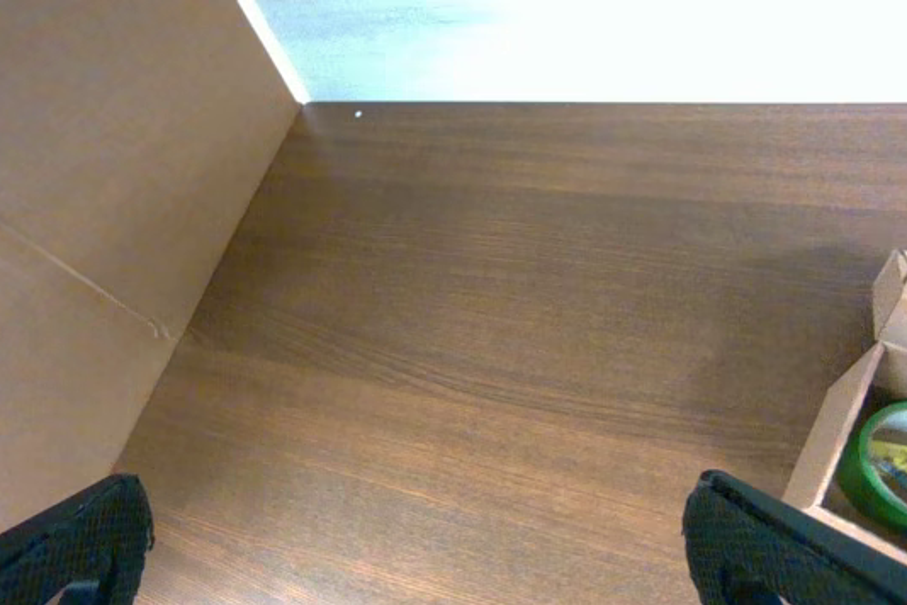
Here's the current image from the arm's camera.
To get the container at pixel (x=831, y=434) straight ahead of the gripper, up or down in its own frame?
down
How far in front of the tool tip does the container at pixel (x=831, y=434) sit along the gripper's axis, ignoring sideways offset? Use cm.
around 24.6cm
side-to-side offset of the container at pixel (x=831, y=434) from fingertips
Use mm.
right by 294mm
